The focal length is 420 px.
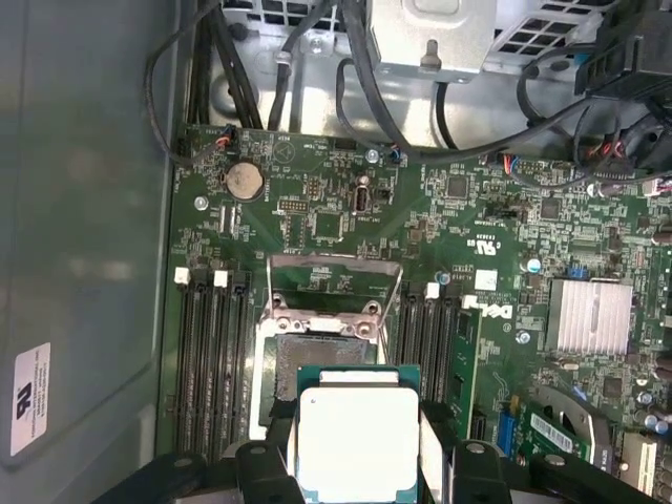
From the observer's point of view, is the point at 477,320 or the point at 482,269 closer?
the point at 477,320

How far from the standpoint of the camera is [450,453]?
0.110 m

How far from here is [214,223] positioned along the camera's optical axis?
237mm

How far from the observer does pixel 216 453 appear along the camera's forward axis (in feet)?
0.791

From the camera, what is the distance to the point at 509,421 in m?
0.242

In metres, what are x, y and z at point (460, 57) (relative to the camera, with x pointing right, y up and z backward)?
(0.049, 0.078, -0.160)

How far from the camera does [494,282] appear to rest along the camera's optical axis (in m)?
0.249

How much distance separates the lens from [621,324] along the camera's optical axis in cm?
24.4

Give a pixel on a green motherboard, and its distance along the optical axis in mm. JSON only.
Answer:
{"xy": [347, 210], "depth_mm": 242}

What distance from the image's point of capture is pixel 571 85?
0.861 ft

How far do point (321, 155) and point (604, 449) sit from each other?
0.658 feet

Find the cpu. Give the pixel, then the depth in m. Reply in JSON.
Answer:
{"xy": [357, 436], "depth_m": 0.148}

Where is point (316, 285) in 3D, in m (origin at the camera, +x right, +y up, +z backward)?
(-0.010, -0.016, -0.242)

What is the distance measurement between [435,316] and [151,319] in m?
0.159

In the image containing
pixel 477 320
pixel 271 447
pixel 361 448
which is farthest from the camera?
pixel 477 320

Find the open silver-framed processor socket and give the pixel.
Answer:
(314, 357)

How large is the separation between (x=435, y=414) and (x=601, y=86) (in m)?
0.168

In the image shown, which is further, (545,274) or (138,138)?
(545,274)

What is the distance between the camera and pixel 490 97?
0.847ft

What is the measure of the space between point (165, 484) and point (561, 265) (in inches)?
9.49
